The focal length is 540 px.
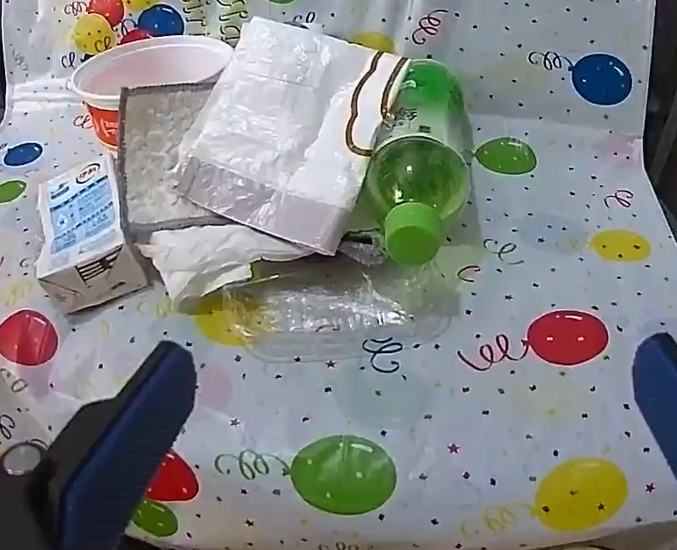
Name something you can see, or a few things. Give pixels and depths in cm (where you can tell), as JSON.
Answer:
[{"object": "grey-edged bubble mailer", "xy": [159, 159], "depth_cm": 33.9}, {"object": "flattened clear plastic bottle", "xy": [326, 308]}, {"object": "green plastic bottle", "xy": [423, 150], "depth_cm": 31.6}, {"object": "white paper bag", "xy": [282, 133], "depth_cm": 33.5}]

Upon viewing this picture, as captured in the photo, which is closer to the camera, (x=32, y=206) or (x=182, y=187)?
(x=182, y=187)

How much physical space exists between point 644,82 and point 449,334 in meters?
0.290

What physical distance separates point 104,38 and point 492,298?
0.448 meters

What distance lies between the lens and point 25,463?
7.4 centimetres

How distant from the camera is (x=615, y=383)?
0.278 meters

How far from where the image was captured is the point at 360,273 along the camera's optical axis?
35.3 centimetres

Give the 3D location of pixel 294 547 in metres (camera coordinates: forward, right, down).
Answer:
(0.264, -0.027, 0.147)

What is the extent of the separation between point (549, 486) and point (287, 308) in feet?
0.602

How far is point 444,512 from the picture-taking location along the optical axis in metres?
0.249

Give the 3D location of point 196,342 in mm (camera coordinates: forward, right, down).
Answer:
(314, -85, 41)

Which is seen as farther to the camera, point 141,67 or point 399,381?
point 141,67

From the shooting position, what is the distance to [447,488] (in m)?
0.254

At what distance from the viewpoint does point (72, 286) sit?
12.23 inches

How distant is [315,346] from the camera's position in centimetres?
31.7

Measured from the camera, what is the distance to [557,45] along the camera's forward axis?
0.402m

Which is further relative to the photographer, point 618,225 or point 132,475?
point 618,225

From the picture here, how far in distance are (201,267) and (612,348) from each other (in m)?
0.249
